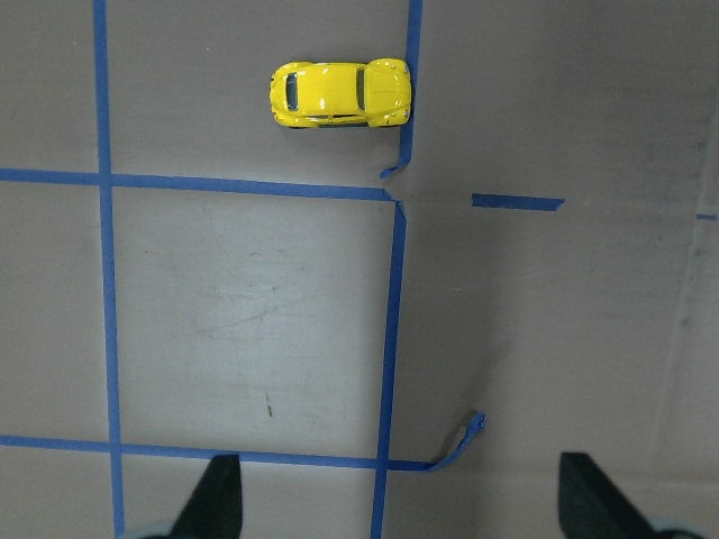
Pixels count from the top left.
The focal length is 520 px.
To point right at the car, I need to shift 3.5 centimeters to the left and 16.1 centimeters up.
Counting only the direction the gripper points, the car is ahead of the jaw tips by 23.1 centimeters.
